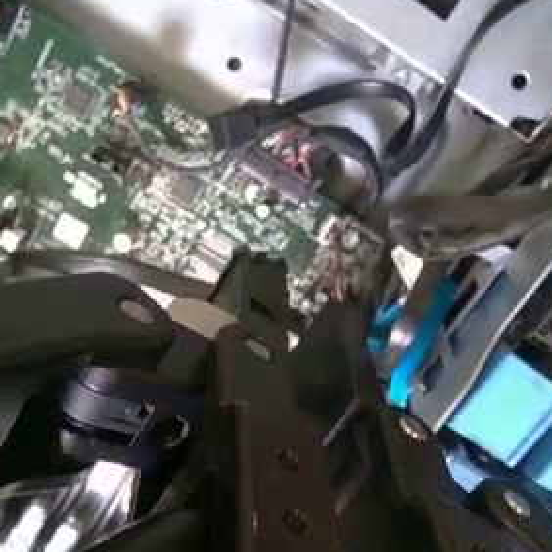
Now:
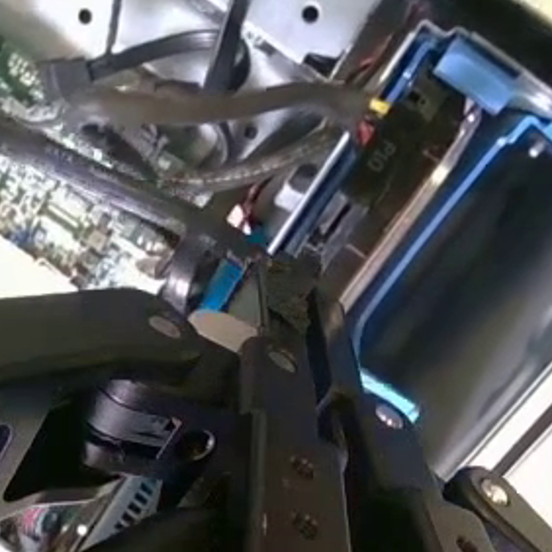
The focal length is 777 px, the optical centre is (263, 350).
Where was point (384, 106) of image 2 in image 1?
out of view
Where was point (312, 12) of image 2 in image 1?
[520, 80]
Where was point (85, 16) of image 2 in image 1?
[234, 64]
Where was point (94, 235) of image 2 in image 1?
hidden
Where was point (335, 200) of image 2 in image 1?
out of view
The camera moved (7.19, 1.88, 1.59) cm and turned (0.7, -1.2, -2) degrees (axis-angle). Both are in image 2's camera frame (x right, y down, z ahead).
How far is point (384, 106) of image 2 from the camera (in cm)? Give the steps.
Same point in image 1: out of view, so can't triangulate
Estimated depth ≈ 16.6 cm
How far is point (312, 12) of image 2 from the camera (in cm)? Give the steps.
Same point in image 1: (520, 80)
Lens distortion: small
Without the rotation = (520, 80) rotated by (-0.7, 1.2, 2) degrees = (546, 98)
Disparity in x = 546 − 312 = 234 px
Pixels from centre = 546 − 263 = 283 px
Depth = (focal length × move right − pixels from centre × move ahead) / disparity = (777 × 7.19 − 283 × 1.59) / 234 = (5586.63 − 449.97) / 234 = 5136.66 / 234 = 22.0 cm
